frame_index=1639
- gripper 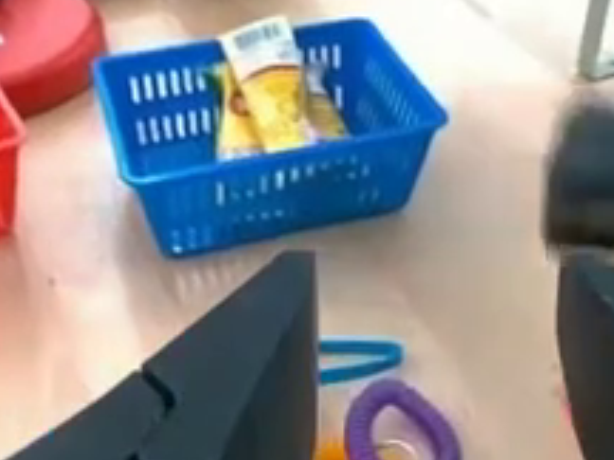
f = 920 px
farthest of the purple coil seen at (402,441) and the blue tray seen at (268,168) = The blue tray
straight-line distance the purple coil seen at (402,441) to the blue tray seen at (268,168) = 5.2 in
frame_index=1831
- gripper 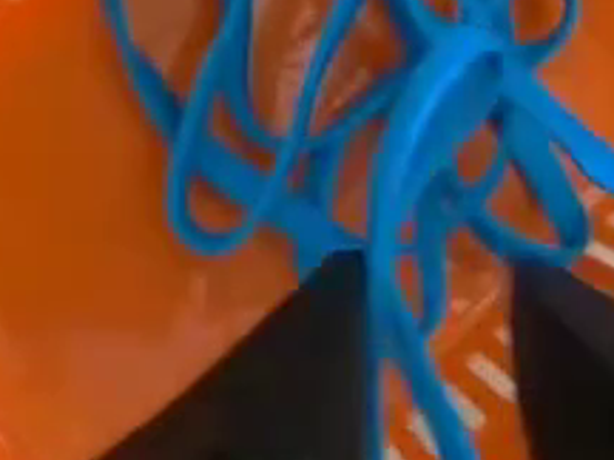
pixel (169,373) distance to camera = 6.1 in
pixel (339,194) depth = 6.1 in
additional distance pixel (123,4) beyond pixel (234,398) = 2.6 in
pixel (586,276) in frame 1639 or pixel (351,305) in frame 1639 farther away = Pixel (351,305) in frame 1639
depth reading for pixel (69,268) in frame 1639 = 17.2 in
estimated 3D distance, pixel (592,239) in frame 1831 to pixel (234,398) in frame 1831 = 4.1 in
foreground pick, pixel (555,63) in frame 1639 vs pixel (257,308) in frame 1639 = Pixel (257,308) in frame 1639
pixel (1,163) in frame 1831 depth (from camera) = 5.5 in
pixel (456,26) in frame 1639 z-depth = 24.3 in
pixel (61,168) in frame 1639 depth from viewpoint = 19.6 in
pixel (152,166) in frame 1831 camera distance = 5.8 in
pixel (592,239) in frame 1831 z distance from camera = 6.3 in
